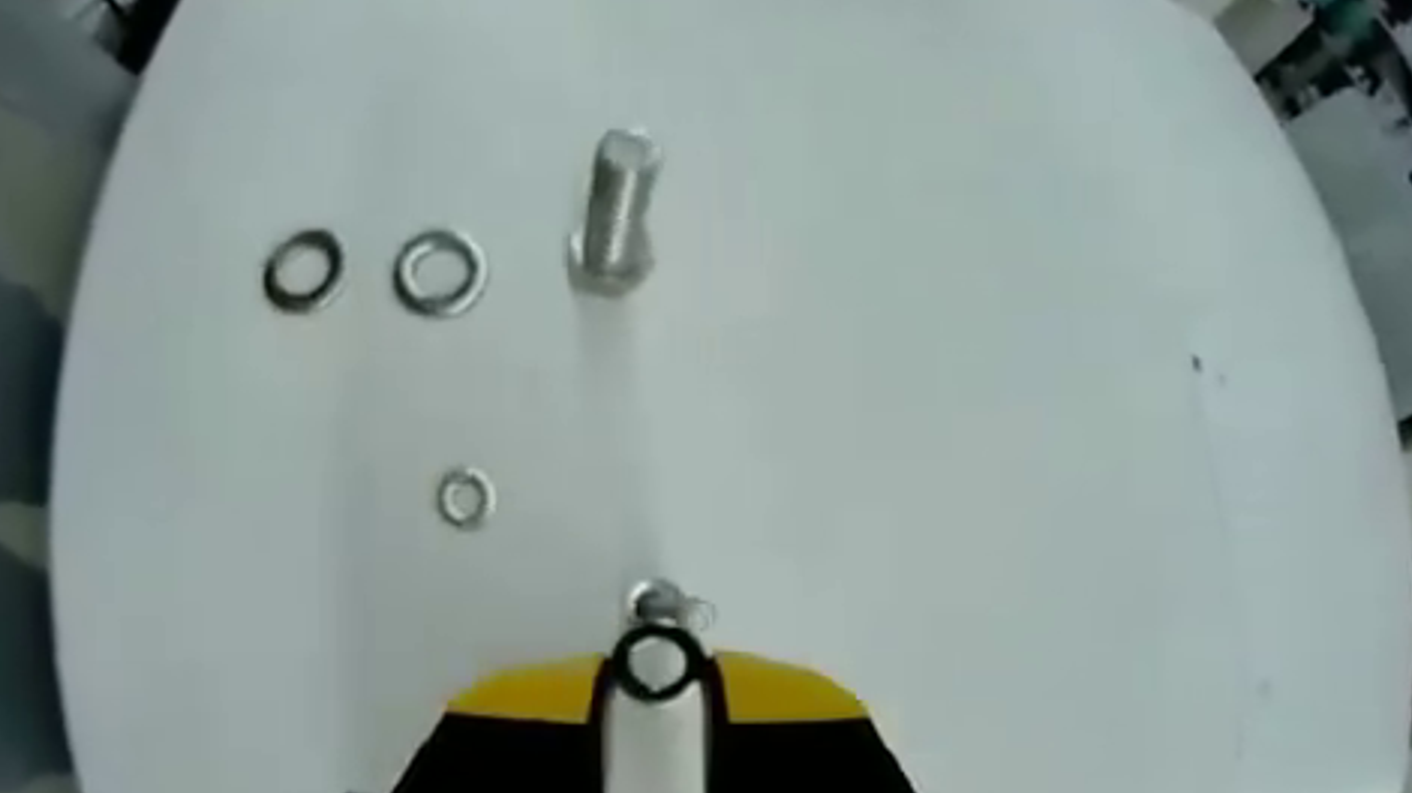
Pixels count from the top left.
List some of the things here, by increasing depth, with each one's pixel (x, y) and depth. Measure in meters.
small metal nut: [653, 599], 0.197 m
silver metal washer: [464, 497], 0.200 m
large silver bolt: [611, 244], 0.208 m
silver metal washer: [434, 241], 0.228 m

